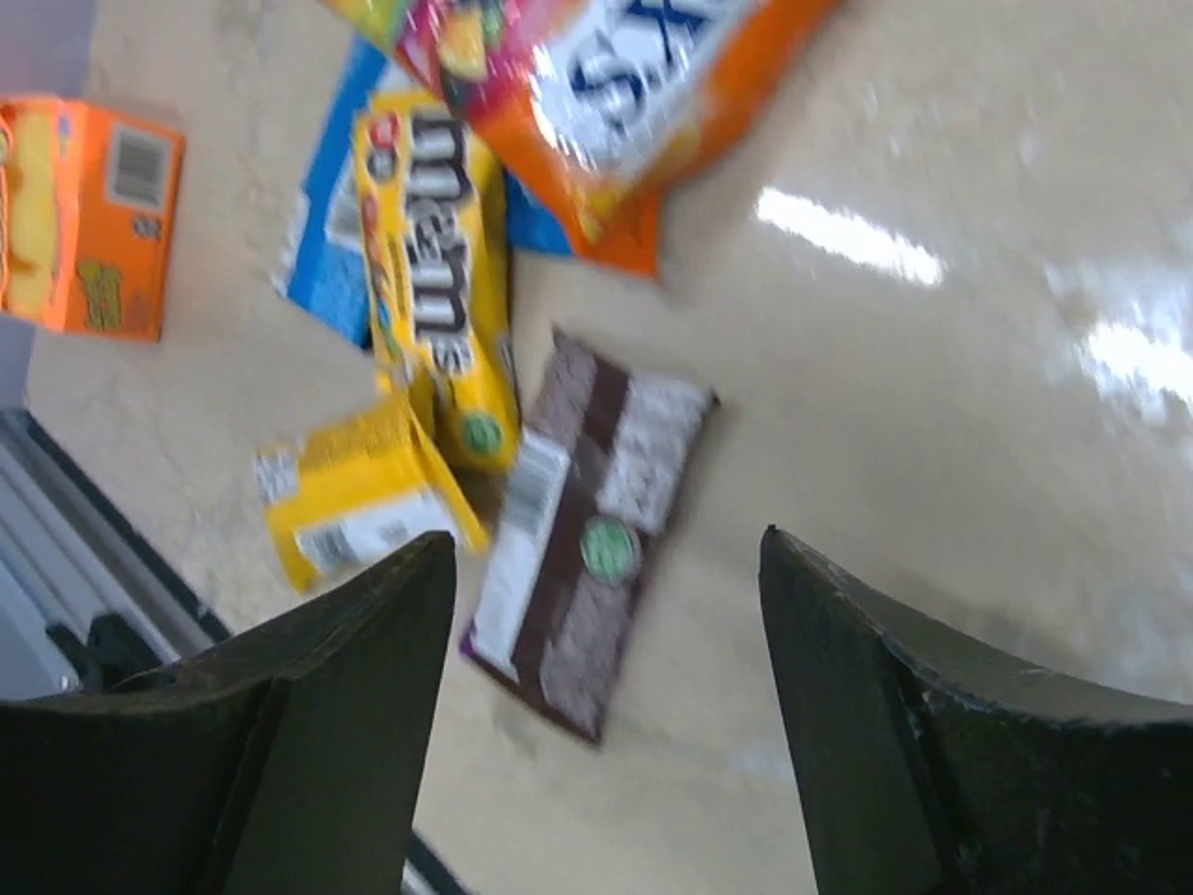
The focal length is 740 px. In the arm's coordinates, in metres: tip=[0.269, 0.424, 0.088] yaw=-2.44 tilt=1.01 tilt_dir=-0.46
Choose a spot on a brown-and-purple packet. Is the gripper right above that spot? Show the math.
Brown-and-purple packet: pixel (610, 433)
Going straight down, the gripper lands at: (741, 524)
Error right in the picture ≈ -0.033 m
Error up in the picture ≈ 0.026 m
Picture right, in the arm's axes = (cos(yaw), sin(yaw)) = (cos(-2.44), sin(-2.44)) = (-0.764, -0.645)
Picture up, in the arm's axes = (-sin(yaw), cos(yaw)) = (0.645, -0.764)
Move = error right × picture right + error up × picture up = -0.033 × (-0.764, -0.645) + 0.026 × (0.645, -0.764) = (0.042, 0.001) m
Goal = tip + move = (0.269, 0.424) + (0.042, 0.001) = (0.311, 0.425) m
Distance to move = √(0.042² + 0.001²) = 0.042 m
Lined up (within 0.02 m)? 0.042 ≥ 0.02, so no
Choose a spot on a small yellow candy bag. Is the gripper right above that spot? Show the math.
Small yellow candy bag: pixel (429, 178)
Going straight down, the gripper lands at: (741, 524)
Error right in the picture ≈ -0.088 m
Error up in the picture ≈ 0.105 m
Picture right, in the arm's axes = (cos(yaw), sin(yaw)) = (cos(-2.44), sin(-2.44)) = (-0.764, -0.645)
Picture up, in the arm's axes = (-sin(yaw), cos(yaw)) = (0.645, -0.764)
Move = error right × picture right + error up × picture up = -0.088 × (-0.764, -0.645) + 0.105 × (0.645, -0.764) = (0.135, -0.023) m
Goal = tip + move = (0.269, 0.424) + (0.135, -0.023) = (0.404, 0.401) m
Distance to move = √(0.135² + (-0.023)²) = 0.137 m
Lined up (within 0.02 m)? 0.137 ≥ 0.02, so no
